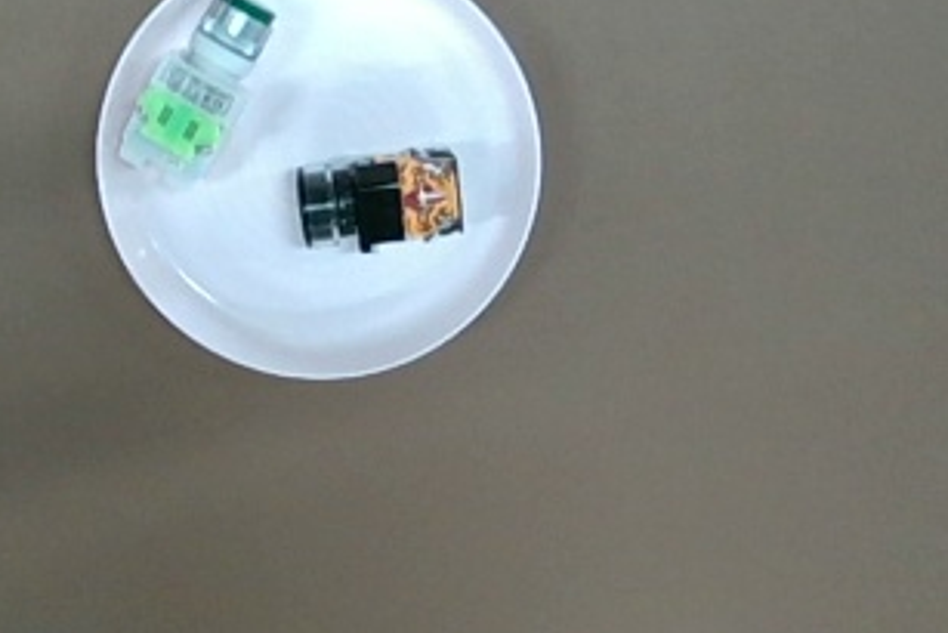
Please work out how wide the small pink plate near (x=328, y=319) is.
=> The small pink plate near (x=328, y=319): about 0.185 m.
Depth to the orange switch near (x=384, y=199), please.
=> The camera is 0.490 m from the orange switch near (x=384, y=199).
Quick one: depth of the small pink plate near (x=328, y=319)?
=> Maybe 0.525 m.
